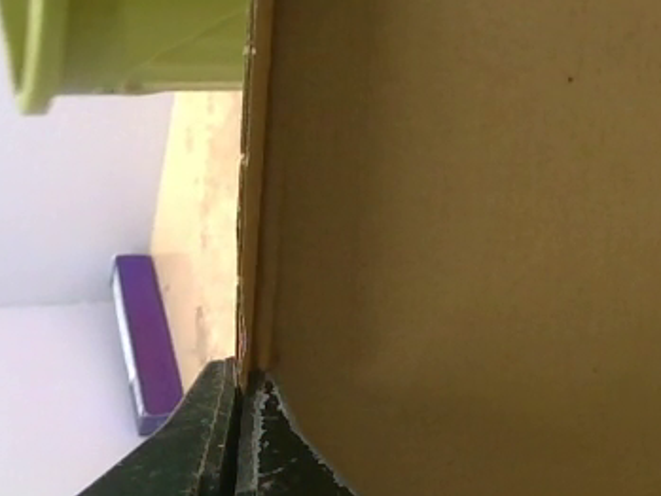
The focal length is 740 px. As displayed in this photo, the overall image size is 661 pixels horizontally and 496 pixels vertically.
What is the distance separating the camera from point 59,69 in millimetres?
274

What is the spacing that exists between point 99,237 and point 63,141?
0.125m

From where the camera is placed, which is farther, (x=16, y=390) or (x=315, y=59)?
(x=16, y=390)

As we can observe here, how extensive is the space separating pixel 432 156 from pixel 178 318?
1.901ft

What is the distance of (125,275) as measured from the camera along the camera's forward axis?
75.9 centimetres

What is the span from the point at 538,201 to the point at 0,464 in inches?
24.42

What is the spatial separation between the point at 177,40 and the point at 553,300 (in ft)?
0.640

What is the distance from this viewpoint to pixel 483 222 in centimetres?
15.7

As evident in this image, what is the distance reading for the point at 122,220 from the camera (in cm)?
75.9

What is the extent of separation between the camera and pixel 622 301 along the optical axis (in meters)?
0.165

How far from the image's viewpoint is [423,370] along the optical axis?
15.7cm

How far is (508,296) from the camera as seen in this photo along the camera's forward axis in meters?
0.160

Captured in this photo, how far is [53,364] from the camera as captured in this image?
73.6 centimetres

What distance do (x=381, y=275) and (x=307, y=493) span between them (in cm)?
7.6

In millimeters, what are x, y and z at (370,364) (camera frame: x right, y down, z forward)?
(8, 24, 154)

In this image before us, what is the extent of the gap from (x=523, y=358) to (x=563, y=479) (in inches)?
1.14

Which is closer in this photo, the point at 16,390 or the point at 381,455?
the point at 381,455

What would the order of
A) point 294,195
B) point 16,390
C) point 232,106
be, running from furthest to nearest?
point 16,390
point 232,106
point 294,195

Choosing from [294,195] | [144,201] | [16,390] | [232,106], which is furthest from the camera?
[144,201]

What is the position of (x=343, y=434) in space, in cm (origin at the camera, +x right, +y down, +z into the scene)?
(0.3, 3.9, 15.4)

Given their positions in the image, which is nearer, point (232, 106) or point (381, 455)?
point (381, 455)

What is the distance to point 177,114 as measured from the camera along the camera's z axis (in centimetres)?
68.3

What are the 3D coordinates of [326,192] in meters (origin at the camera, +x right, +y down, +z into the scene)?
(-0.001, -0.011, 0.151)
